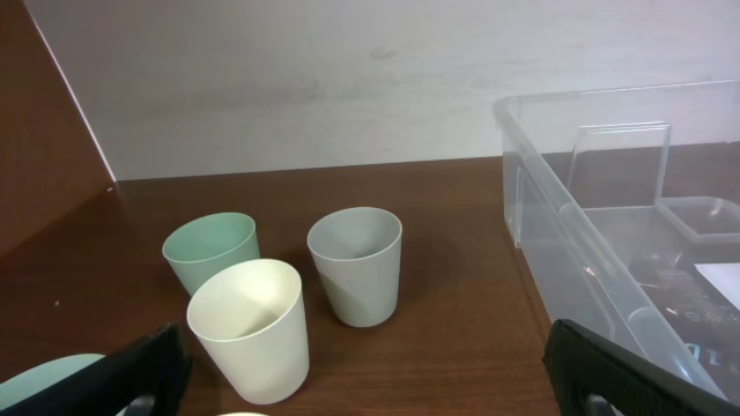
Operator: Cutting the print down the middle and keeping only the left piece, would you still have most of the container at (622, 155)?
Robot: no
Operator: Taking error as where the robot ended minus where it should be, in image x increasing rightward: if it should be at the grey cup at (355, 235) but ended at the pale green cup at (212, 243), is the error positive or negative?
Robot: negative
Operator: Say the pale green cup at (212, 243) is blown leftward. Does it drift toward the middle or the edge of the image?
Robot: the edge
